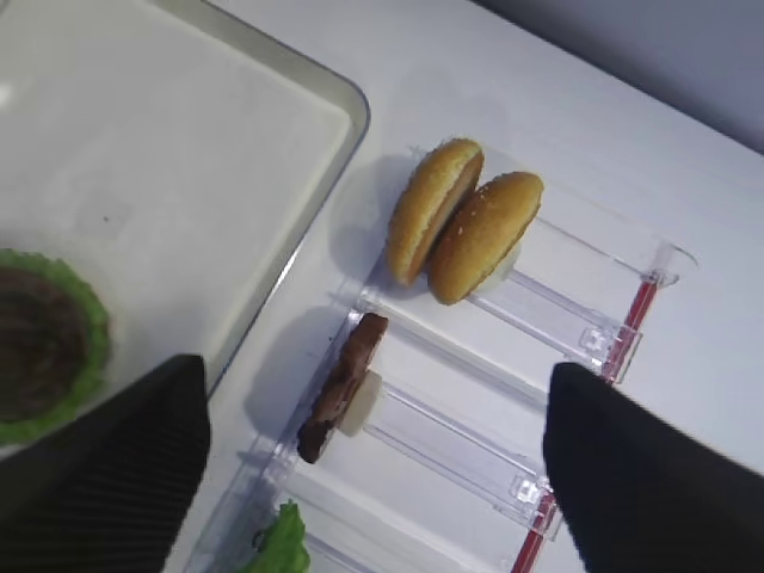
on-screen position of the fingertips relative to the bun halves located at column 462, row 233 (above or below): below
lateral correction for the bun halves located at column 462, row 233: right
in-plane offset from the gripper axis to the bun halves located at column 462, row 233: right: 4.4 centimeters, down: 3.2 centimeters
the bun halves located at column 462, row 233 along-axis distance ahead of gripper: 20.0 centimeters
